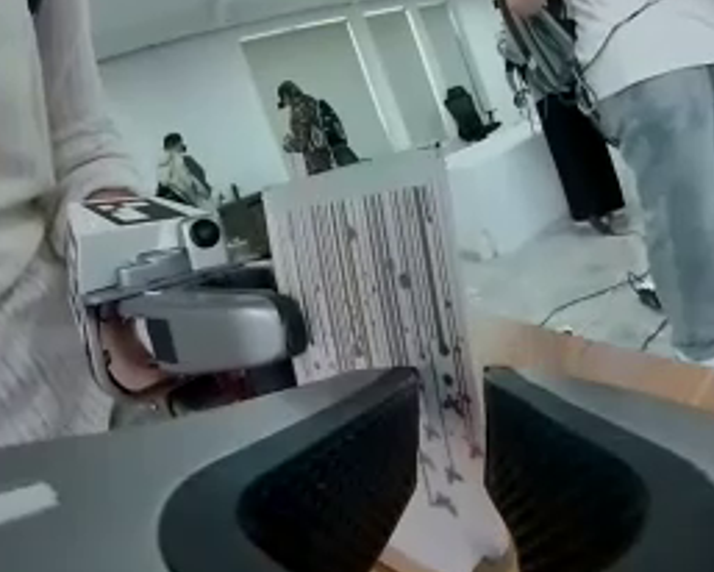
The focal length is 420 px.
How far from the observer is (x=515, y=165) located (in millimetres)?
2420

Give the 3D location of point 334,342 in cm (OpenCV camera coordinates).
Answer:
(-0.7, 1.9, 14.5)

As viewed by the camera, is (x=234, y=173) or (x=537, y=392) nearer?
(x=537, y=392)

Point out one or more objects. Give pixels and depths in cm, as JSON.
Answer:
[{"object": "card", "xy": [382, 267], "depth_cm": 12.1}]

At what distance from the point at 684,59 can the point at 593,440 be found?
3.127 feet

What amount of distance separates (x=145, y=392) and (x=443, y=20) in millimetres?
4947

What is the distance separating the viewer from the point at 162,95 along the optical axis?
3938mm

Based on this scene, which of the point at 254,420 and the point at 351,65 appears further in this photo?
the point at 351,65

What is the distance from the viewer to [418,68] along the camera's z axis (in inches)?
163.78

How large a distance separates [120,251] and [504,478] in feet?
0.694

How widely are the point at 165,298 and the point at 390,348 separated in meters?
0.105

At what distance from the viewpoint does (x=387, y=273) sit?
120mm

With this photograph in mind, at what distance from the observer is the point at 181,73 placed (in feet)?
12.829

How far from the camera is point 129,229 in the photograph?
0.227 meters

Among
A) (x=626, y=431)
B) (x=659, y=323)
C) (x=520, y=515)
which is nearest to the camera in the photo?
(x=626, y=431)

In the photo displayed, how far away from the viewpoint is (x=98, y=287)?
0.216 meters

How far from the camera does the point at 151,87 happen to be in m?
3.907

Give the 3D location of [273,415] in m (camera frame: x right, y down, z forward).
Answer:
(-0.017, 0.026, 0.089)
